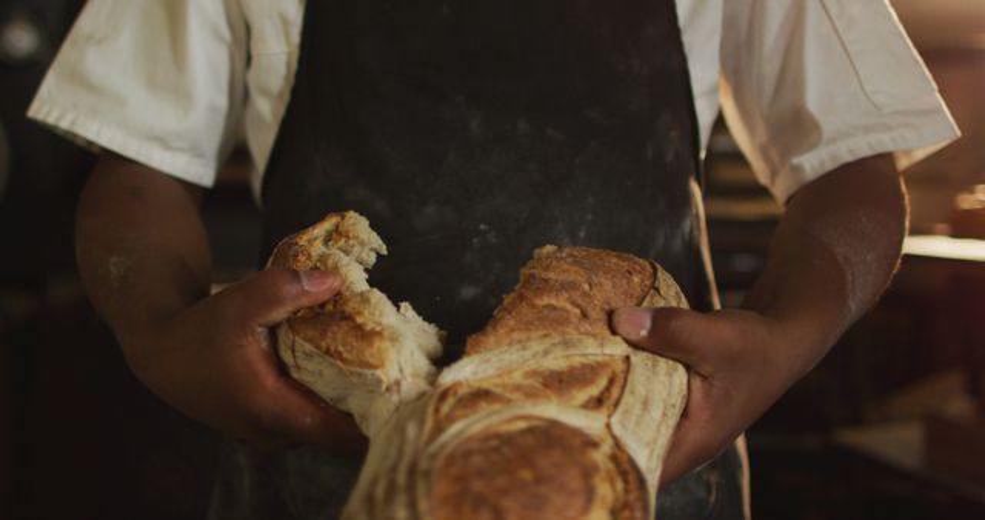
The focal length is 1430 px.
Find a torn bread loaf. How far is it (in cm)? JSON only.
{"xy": [354, 326], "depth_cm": 90.0}
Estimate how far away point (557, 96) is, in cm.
112.7
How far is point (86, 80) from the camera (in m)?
1.21
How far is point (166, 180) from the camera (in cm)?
122.5
